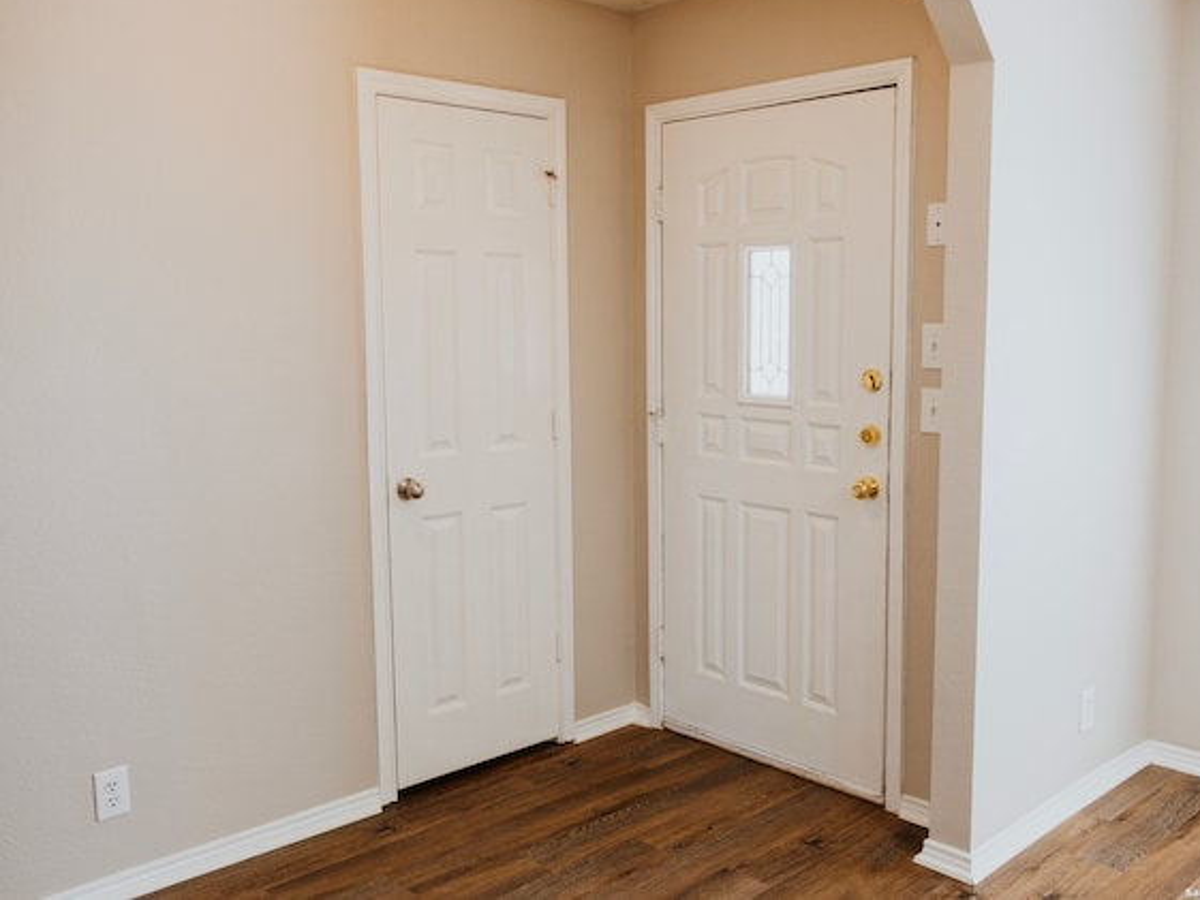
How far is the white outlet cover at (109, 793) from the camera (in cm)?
274.8
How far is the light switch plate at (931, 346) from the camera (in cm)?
309.2
